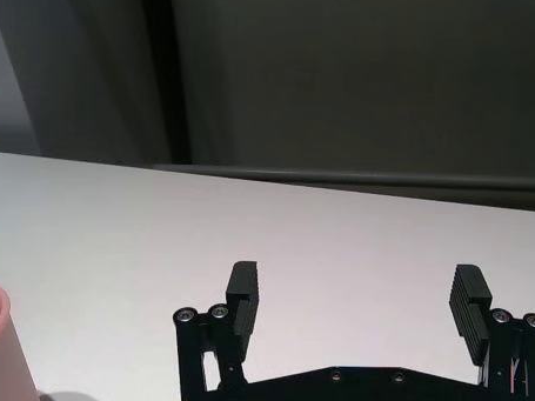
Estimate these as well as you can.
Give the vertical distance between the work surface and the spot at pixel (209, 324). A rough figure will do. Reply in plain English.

Measured up from the work surface, the spot at pixel (209, 324) is at 5 inches.

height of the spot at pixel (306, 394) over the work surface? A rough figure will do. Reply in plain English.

Relative to the work surface, the height of the spot at pixel (306, 394) is 5 inches.

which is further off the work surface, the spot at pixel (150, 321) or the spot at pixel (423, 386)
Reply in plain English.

Of the spot at pixel (150, 321) and the spot at pixel (423, 386), the spot at pixel (423, 386) is higher.

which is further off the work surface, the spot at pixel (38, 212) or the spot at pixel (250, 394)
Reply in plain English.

The one that's higher is the spot at pixel (250, 394).

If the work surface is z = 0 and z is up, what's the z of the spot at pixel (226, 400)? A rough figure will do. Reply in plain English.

Measured up from the work surface, the spot at pixel (226, 400) is at 5 inches.

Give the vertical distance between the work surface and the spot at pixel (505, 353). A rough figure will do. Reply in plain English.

Relative to the work surface, the height of the spot at pixel (505, 353) is 5 inches.

